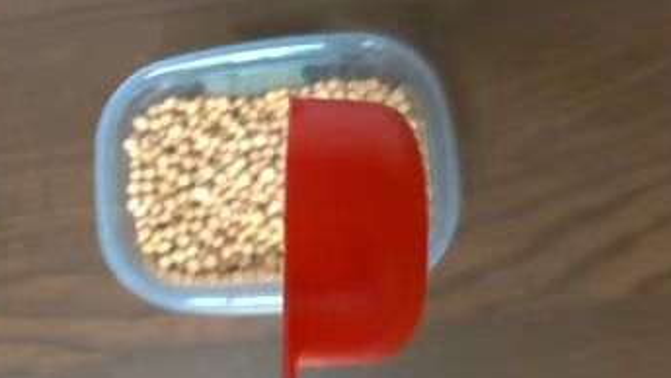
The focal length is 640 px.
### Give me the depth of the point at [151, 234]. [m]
0.287 m.

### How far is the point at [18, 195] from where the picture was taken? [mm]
363 mm.

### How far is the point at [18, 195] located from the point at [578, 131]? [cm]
31.8 cm.

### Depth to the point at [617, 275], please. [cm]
33.4 cm.

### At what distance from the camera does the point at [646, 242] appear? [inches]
13.2 in.

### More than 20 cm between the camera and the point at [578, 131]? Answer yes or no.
Yes.

